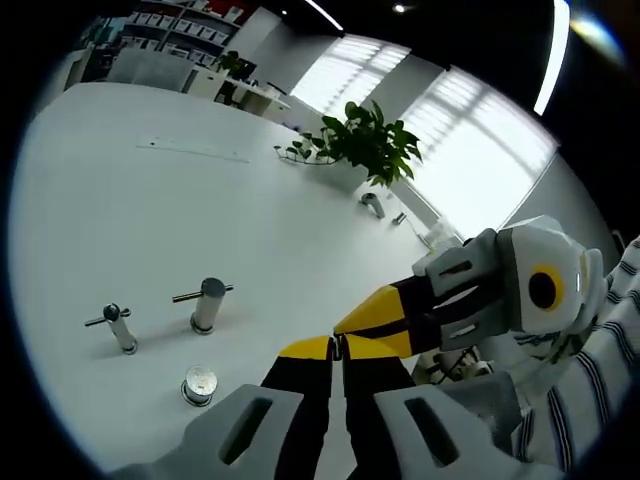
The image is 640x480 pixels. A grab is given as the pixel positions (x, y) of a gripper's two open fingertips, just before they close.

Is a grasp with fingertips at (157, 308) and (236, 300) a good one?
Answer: Yes

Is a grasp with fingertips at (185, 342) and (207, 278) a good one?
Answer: Yes

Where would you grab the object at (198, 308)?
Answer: [[174, 289], [233, 325]]

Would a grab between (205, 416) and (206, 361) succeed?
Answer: Yes

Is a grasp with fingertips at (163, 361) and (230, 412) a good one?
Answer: Yes

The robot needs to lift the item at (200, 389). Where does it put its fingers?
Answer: [[173, 368], [222, 402]]

